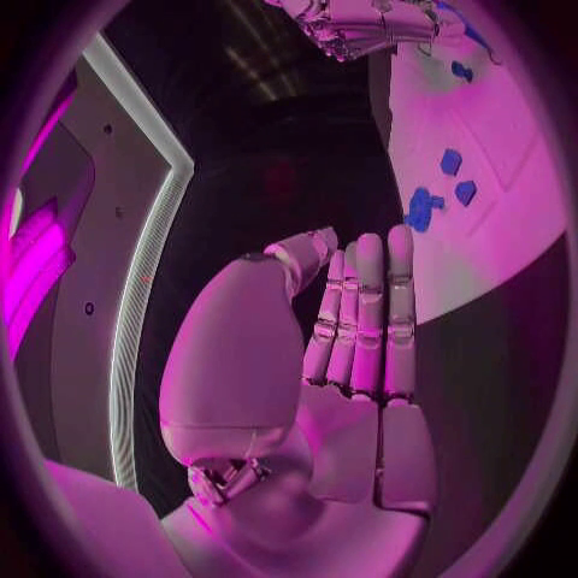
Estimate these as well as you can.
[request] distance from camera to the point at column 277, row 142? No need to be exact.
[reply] around 0.95m
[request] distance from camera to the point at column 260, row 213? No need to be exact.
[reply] around 0.87m
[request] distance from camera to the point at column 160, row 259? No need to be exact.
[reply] around 1.27m
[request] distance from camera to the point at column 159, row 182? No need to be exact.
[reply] around 1.18m
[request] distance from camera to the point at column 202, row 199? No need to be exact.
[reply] around 1.18m
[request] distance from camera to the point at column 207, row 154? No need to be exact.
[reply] around 1.37m
